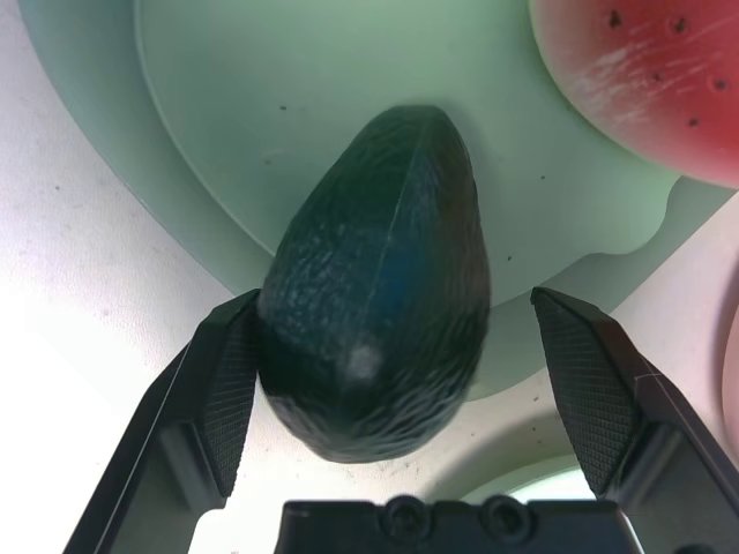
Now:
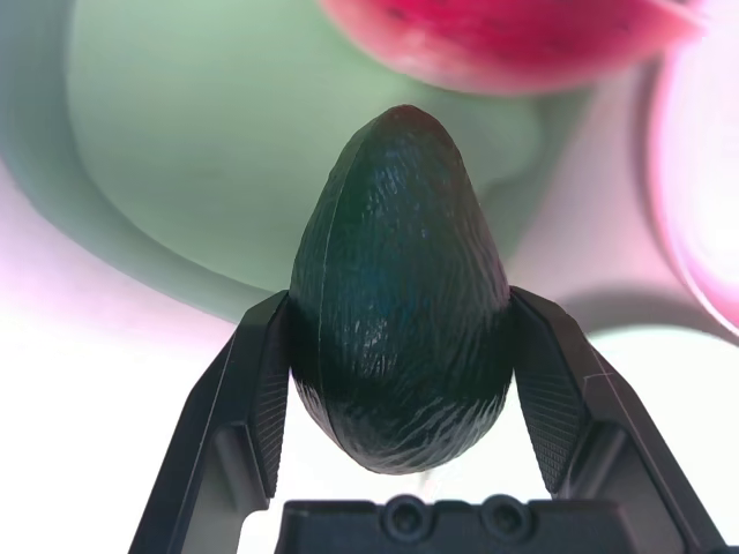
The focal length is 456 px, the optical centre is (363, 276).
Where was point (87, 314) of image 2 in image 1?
[44, 225]
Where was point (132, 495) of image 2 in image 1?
[22, 464]
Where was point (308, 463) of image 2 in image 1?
[256, 485]
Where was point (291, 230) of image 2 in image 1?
hidden
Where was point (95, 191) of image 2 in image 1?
[113, 73]
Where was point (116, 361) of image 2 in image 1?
[62, 297]
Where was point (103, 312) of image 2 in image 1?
[67, 230]
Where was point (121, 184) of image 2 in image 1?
[152, 78]
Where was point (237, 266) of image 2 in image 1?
[261, 235]
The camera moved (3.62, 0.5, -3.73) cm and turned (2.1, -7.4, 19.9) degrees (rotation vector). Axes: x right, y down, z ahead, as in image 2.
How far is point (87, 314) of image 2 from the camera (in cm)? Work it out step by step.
Same point in image 1: (44, 225)
Lens distortion: small
With the camera's turn undone = (44, 225) rotated by (-2.1, 7.4, -19.9) degrees = (128, 338)
Shift in x = 128 - 87 = 41 px
Pixels from centre = 128 - 363 = -235 px
Depth = (focal length * move right - pixels from centre * move ahead) / shift = (456 * 3.62 - (-235) * (-3.73)) / 41 = (1650.72 - 876.55) / 41 = 774.17 / 41 = 18.9 cm
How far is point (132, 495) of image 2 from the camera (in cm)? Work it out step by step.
Same point in image 1: (22, 464)
Lens distortion: small
With the camera's turn undone = (22, 464) rotated by (-2.1, 7.4, -19.9) degrees = (179, 559)
Shift in y = 559 - 495 = 64 px
Pixels from centre = 559 - 276 = 283 px
Depth = (focal length * move down - pixels from centre * move ahead) / shift = (456 * 0.5 - 283 * (-3.73)) / 64 = (228 - (-1055.59)) / 64 = 1283.59 / 64 = 20.1 cm
